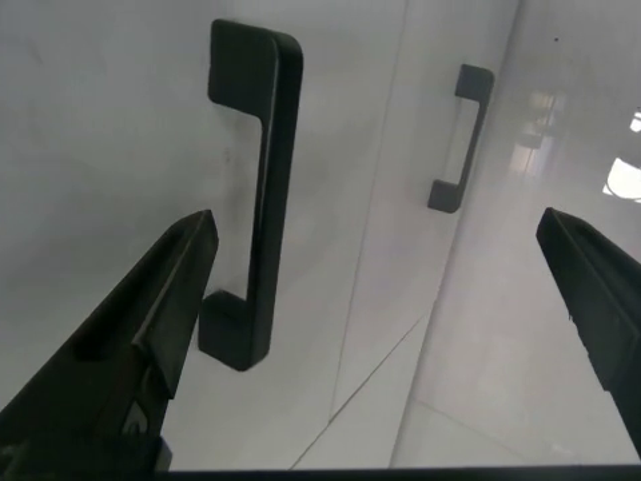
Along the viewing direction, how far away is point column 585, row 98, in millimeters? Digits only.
406

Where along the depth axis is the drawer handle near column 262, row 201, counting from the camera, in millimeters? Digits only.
118

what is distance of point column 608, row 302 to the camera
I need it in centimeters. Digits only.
8.9

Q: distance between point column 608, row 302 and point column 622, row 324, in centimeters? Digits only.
0.6

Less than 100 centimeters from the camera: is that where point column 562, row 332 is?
yes

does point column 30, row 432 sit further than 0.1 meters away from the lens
no

